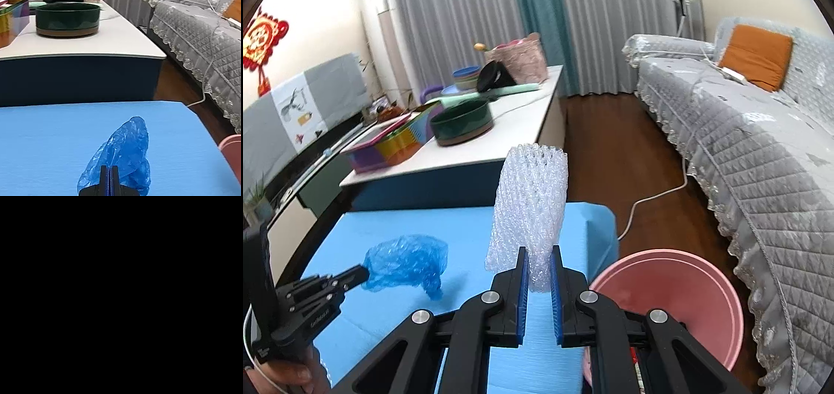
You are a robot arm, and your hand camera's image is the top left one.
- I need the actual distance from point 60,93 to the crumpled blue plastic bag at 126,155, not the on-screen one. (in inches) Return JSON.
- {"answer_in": 9.7}
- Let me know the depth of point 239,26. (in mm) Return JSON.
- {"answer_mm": 1073}
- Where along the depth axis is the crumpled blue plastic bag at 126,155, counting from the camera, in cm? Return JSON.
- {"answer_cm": 12.8}
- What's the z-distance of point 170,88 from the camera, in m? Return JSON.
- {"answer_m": 1.122}
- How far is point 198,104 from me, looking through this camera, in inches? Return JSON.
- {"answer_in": 39.7}
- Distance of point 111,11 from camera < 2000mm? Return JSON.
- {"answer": true}
